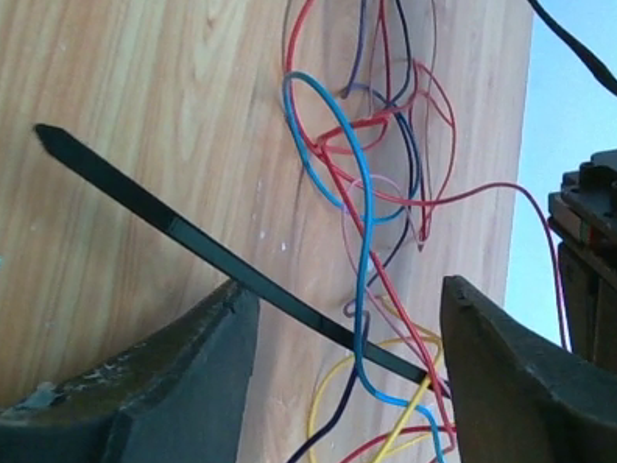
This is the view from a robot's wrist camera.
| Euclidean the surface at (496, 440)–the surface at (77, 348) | 8.2cm |
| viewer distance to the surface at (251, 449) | 19.1cm |
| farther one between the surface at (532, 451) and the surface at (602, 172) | The surface at (602, 172) |
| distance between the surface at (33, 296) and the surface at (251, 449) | 10.0cm |
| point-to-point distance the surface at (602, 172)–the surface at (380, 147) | 10.9cm |
